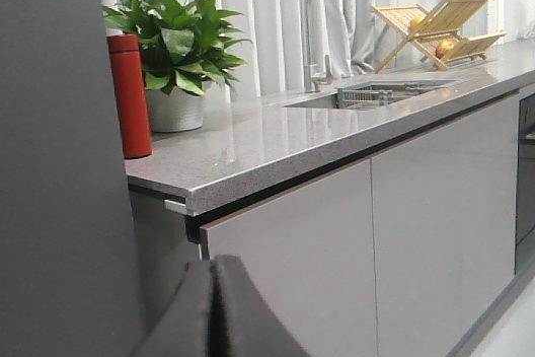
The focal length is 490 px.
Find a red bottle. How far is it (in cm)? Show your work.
Pixel: (130, 94)
Opposite edges: (122, 34), (139, 157)
Span in pixels = √((139 - 122)² + (157 - 34)²) = 124 px
Physical span ≈ 22.6 cm
Depth = focal length · physical span / span in pixels = 490 · 22.6 / 124 = 89.3 cm
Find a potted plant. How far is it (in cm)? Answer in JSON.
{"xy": [174, 43], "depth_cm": 102.9}
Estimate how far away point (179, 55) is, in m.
1.052
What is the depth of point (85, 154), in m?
0.643
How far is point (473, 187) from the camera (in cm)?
151.1
